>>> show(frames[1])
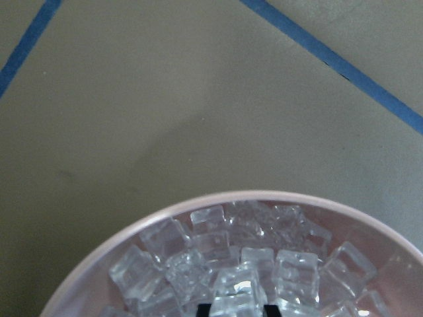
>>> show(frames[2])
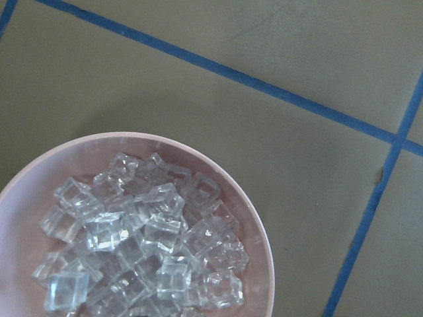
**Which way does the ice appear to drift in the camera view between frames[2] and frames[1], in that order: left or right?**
right

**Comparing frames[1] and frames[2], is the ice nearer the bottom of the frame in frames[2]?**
no

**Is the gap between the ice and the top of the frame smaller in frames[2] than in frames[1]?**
yes

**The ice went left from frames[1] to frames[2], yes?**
yes

